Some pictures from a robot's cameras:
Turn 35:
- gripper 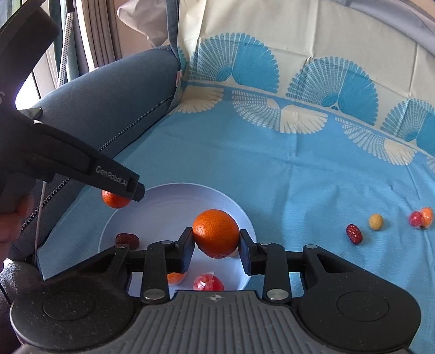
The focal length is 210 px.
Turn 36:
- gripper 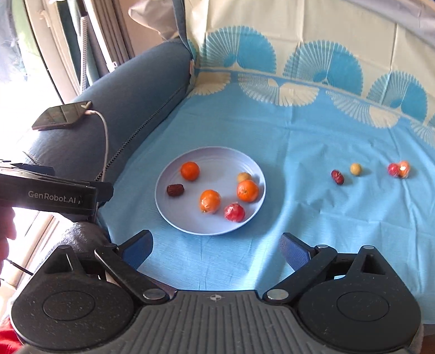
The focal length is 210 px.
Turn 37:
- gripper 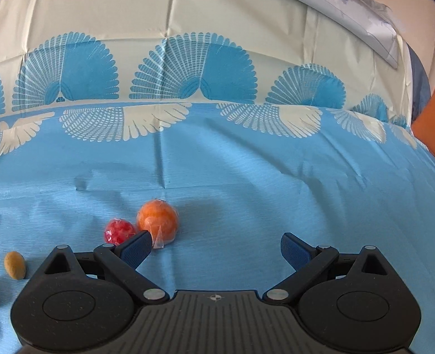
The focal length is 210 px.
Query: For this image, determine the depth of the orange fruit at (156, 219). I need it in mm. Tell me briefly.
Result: About 161 millimeters from the camera.
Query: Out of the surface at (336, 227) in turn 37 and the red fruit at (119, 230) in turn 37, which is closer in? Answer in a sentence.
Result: The nearer one is the red fruit at (119, 230) in turn 37.
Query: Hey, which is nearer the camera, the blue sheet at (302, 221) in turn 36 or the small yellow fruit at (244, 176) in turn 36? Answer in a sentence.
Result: The blue sheet is in front.
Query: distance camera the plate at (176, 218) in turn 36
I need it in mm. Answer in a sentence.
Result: It's 343 millimeters away.
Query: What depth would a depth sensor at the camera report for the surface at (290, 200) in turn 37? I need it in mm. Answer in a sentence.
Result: The depth is 222 millimeters.
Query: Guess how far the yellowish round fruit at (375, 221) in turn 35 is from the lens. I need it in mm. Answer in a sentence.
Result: That's 252 millimeters.
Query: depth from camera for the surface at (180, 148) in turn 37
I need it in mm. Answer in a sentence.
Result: The camera is 279 millimeters from the surface at (180, 148) in turn 37.
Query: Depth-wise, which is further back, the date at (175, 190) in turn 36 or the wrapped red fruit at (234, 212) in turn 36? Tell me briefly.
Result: the date
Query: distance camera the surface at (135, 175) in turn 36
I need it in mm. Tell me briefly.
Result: Looks like 410 millimeters.
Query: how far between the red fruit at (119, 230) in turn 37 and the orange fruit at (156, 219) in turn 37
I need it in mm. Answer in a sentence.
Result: I get 34 millimeters.
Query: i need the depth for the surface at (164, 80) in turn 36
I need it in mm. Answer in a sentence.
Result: It's about 538 millimeters away.
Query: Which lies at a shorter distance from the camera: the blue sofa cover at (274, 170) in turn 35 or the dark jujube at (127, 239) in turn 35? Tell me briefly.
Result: The dark jujube, I think.
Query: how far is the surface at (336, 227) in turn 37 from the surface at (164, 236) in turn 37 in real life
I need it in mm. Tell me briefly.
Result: approx 177 millimeters
